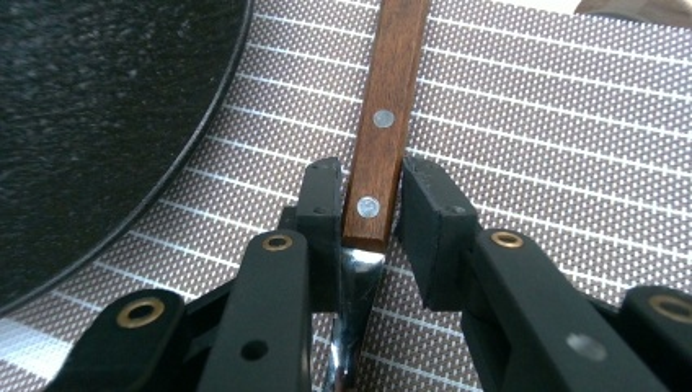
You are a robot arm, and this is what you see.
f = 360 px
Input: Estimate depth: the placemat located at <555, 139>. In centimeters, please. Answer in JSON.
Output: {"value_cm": 11.3}
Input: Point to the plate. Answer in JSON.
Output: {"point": [98, 105]}
